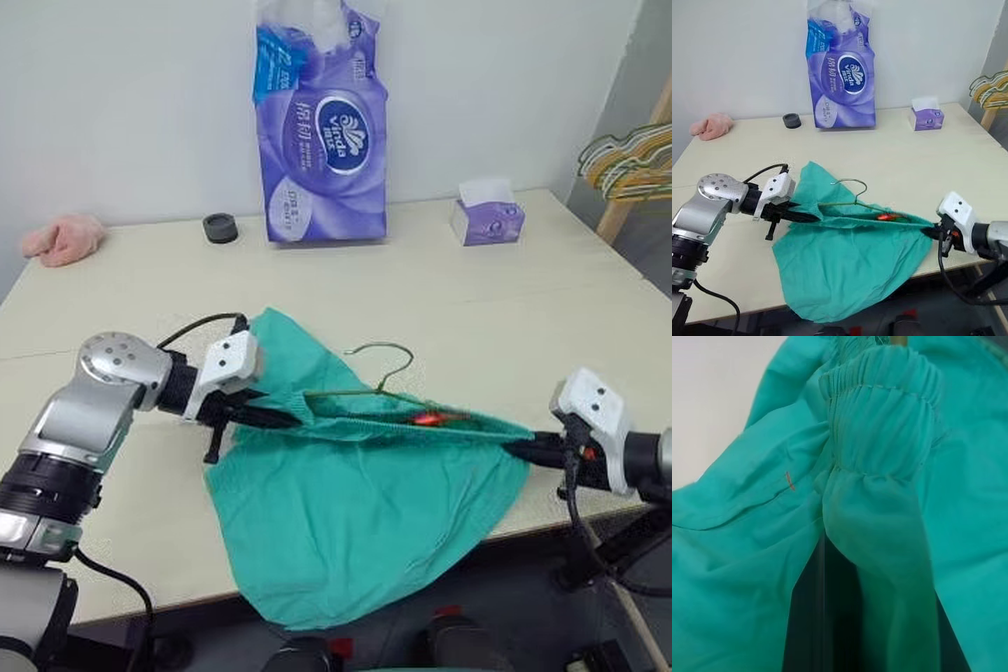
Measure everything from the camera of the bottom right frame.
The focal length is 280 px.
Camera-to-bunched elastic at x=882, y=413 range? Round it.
approximately 7 centimetres
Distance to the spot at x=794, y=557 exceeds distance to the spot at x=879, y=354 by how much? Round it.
approximately 3 centimetres
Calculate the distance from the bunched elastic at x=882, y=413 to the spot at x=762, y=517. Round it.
approximately 8 centimetres
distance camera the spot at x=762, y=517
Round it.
approximately 13 centimetres
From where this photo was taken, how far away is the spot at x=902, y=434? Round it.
approximately 7 centimetres
